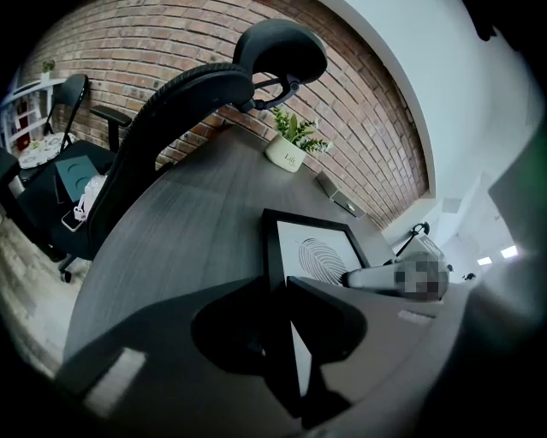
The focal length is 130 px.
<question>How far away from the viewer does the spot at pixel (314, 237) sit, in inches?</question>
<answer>6.1</answer>
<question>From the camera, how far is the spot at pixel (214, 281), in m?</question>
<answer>0.088</answer>
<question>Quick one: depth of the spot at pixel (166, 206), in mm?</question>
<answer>101</answer>
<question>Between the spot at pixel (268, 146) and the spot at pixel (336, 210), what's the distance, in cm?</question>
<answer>30.8</answer>
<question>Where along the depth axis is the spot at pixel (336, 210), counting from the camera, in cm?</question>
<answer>41.8</answer>
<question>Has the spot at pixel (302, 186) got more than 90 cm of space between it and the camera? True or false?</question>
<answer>false</answer>
